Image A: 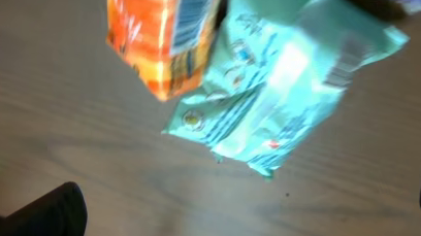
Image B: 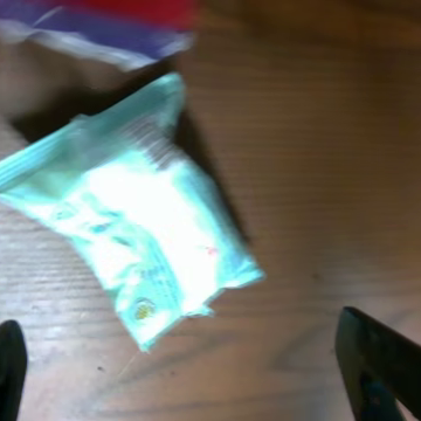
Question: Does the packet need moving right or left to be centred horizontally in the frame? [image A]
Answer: left

